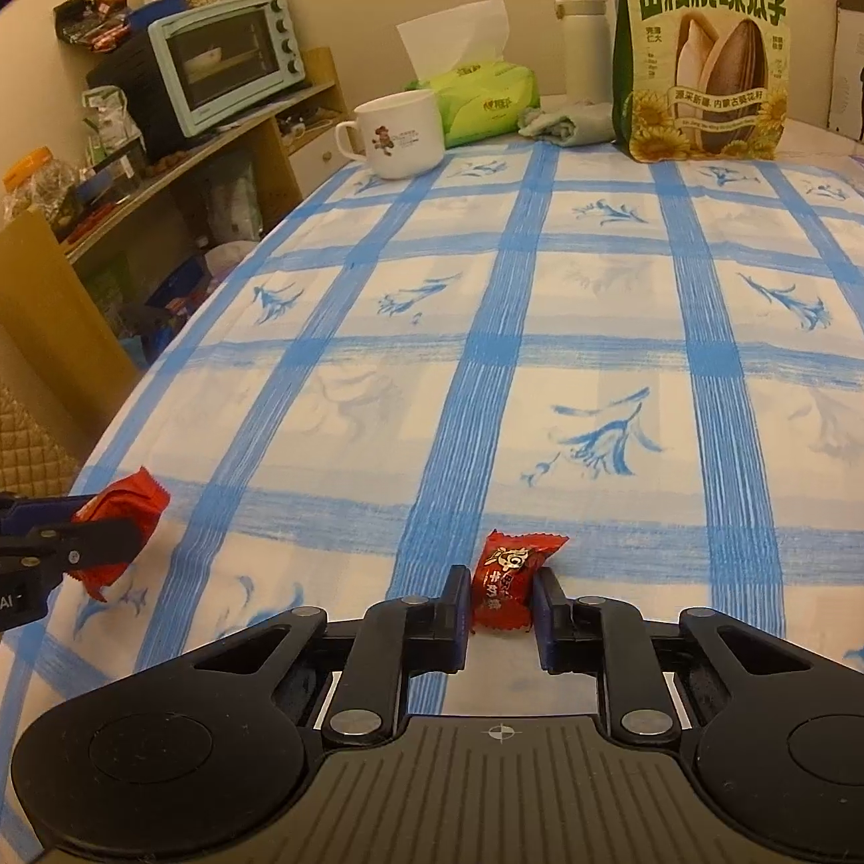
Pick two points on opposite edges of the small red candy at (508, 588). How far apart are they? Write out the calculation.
True size ≈ 3.1 cm
Opposite edges: (495, 629), (528, 533)
Apparent size = √((528 - 495)² + (629 - 533)²) = 102 px
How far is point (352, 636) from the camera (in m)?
0.086
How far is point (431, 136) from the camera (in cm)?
41.0
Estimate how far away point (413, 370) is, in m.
0.252
